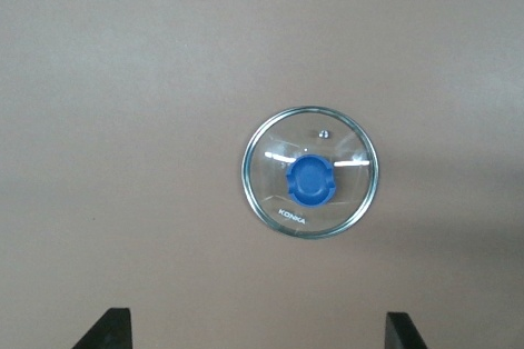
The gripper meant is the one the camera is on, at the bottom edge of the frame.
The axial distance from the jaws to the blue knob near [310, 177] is 34 cm.
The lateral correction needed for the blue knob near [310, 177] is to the right.
